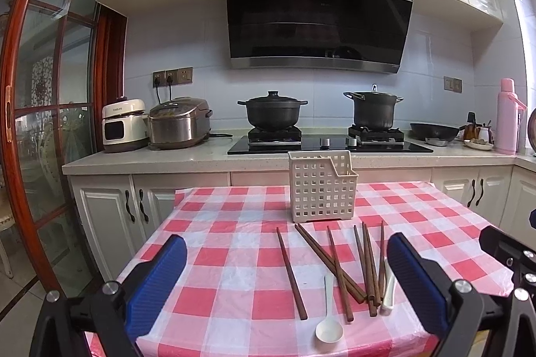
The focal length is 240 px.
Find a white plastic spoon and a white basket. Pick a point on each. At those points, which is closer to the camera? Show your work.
White plastic spoon: pixel (328, 331), depth ~ 23.9 cm
White basket: pixel (324, 180), depth ~ 50.8 cm
Depths: 23.9 < 50.8
Answer: white plastic spoon
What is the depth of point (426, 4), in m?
1.022
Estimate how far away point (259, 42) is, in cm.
105.4
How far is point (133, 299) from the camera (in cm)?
6.4
